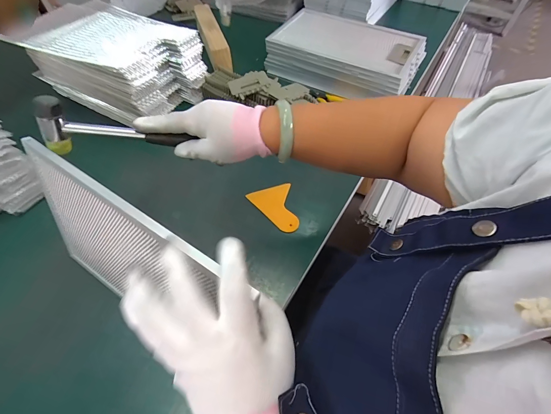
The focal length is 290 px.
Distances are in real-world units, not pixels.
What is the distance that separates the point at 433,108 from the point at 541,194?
0.556 ft

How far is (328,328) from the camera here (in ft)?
0.873

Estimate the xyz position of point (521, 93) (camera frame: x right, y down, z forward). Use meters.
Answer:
(0.217, -0.100, 0.252)

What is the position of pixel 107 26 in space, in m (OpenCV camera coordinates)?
(-0.365, -0.391, 0.620)

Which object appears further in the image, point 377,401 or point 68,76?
point 68,76

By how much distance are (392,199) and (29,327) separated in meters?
0.699

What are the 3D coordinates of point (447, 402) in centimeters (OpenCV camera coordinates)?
(9.6, 10.9, 16.0)

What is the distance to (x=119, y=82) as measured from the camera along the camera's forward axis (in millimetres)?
530

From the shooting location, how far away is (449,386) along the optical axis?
0.530ft

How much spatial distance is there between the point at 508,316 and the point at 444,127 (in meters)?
0.225

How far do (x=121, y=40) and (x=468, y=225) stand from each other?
685mm

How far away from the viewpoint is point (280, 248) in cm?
52.8

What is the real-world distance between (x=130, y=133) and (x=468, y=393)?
379 millimetres

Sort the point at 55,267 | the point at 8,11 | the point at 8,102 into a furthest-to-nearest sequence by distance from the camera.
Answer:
the point at 8,11 > the point at 8,102 > the point at 55,267

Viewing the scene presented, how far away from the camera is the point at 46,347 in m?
0.439

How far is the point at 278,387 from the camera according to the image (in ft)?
0.670

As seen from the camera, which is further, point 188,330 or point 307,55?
point 307,55

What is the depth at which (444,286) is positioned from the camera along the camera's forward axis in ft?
0.629

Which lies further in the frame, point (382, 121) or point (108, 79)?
point (108, 79)

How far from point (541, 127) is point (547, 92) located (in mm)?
32

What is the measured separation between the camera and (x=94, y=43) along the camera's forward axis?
574 mm

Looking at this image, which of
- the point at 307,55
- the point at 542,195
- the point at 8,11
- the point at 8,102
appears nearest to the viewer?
the point at 542,195

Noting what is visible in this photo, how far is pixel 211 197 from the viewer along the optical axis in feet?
1.726
